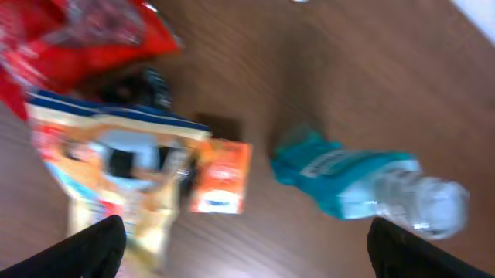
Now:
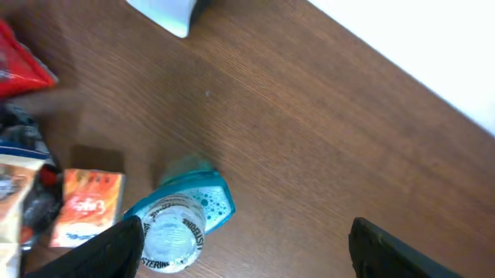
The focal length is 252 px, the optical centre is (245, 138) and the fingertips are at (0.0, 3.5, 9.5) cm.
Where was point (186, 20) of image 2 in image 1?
out of view
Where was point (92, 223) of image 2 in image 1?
[228, 190]
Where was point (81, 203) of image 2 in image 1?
[217, 171]
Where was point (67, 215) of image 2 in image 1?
[205, 182]
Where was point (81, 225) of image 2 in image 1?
[218, 192]
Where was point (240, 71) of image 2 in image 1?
[347, 39]
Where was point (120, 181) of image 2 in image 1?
[248, 150]
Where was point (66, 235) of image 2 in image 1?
[204, 201]
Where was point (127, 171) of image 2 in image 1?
[244, 139]
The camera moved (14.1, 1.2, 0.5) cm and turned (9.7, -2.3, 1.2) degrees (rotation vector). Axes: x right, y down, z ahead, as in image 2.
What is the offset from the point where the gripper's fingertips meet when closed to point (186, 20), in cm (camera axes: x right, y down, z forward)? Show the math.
In image 1: out of view, so can't triangulate
Estimated depth: about 26.3 cm
Right of the camera = (x - centre x) * depth / focal length = (186 - 245) * 26.3 / 252 = -6.2 cm
Down from the camera = (y - centre y) * depth / focal length = (20 - 138) * 26.3 / 252 = -12.3 cm
Offset = (right, down, depth) - fingertips = (-6.2, -12.3, 26.3) - (0.0, 3.5, 9.5) = (-6.2, -15.8, 16.8) cm
Between the fingers? no
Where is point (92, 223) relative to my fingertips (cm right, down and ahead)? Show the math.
In image 1: (228, 190)
Lens distortion: small
Without the rotation = (228, 190) rotated by (-9.7, 2.3, -1.2) degrees = (239, 237)
Disparity in x = 239 - 92 = 147 px
Pixels from centre = 239 - 245 = -6 px
Depth = (focal length * move right - pixels from centre * move ahead) / disparity = (252 * 14.1 - (-6) * 0.5) / 147 = (3553.2 - (-3)) / 147 = 3556.2 / 147 = 24.2 cm
Right of the camera: about -14.9 cm
Down from the camera: about 8.3 cm
Offset = (right, down, depth) - fingertips = (-14.9, 8.3, 24.2) - (0.0, 3.5, 9.5) = (-14.9, 4.8, 14.7) cm
Between the fingers? no
